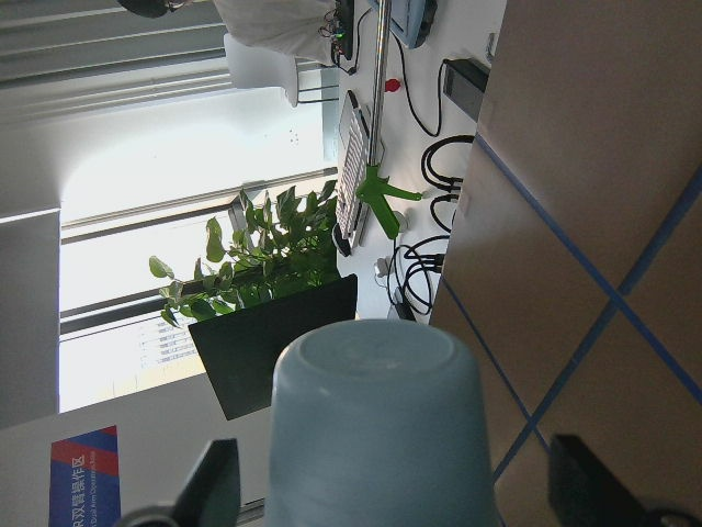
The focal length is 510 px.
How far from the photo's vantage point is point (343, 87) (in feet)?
3.891

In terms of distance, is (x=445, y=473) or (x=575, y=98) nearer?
(x=445, y=473)

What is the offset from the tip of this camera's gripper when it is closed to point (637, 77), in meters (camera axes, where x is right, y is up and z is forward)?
(0.181, 0.184, 0.185)

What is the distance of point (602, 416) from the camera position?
0.469m

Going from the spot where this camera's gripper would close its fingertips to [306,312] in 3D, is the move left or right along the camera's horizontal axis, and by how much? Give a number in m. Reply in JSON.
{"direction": "left", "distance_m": 0.101}

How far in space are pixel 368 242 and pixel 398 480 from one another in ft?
3.927

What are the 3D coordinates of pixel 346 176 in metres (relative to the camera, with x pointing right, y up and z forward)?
(-0.018, 0.216, 1.260)

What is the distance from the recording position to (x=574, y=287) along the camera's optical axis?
1.518 ft

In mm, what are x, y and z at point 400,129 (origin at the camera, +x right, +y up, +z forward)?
(87, 246, 932)

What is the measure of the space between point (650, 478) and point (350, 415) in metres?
0.420

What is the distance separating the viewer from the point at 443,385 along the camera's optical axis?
0.130 meters

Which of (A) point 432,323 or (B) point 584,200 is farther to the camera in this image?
(A) point 432,323

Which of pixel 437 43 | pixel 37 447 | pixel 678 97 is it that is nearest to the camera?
pixel 678 97

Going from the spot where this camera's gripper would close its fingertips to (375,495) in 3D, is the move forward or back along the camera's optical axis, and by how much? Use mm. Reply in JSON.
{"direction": "back", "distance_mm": 37}

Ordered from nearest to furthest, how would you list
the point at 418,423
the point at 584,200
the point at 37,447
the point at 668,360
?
the point at 418,423
the point at 668,360
the point at 584,200
the point at 37,447

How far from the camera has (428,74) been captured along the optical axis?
0.781 meters

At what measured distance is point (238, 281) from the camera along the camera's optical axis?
2.977 m

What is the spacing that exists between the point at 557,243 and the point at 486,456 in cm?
36.1

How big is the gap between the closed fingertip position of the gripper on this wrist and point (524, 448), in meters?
0.535

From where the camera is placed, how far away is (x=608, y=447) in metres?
0.473

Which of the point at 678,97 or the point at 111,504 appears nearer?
the point at 678,97

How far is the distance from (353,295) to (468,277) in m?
0.369

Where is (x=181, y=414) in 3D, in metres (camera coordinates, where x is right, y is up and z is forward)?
(-0.833, -0.732, 2.475)

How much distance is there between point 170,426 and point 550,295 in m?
2.329

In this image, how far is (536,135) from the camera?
460 mm

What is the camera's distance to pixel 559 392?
1.722 feet

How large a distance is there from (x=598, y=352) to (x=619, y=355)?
0.026m
